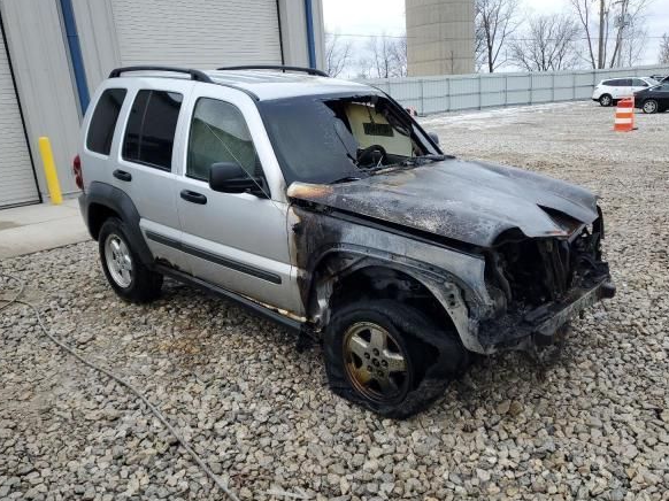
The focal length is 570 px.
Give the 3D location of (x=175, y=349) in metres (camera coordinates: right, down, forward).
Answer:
(-1.20, 0.75, 4.32)

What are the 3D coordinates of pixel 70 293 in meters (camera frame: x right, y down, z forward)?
(-2.62, 0.43, 5.69)

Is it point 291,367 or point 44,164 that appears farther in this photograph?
point 44,164

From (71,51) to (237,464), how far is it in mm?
9394

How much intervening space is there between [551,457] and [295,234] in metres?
1.86

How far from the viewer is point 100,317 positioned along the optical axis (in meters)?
5.02

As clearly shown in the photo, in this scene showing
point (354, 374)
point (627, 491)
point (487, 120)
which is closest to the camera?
point (627, 491)

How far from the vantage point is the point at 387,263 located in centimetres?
308

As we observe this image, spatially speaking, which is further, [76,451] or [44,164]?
[44,164]

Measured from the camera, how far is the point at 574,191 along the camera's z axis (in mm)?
3854

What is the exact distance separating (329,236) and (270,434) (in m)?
1.18

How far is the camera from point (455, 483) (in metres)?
2.84

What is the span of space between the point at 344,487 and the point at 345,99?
2729 mm

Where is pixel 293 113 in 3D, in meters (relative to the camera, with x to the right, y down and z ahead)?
(-0.28, -0.94, 3.90)

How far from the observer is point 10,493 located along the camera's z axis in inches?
113

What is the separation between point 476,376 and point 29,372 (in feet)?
10.3

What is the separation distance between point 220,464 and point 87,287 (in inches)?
137

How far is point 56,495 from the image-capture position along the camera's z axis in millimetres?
2840

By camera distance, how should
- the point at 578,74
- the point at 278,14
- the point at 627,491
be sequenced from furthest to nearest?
the point at 578,74
the point at 278,14
the point at 627,491

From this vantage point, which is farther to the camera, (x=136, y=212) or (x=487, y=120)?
(x=487, y=120)

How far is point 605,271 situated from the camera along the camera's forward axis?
372cm

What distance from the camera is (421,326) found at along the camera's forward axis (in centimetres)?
301

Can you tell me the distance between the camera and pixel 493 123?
2449 cm
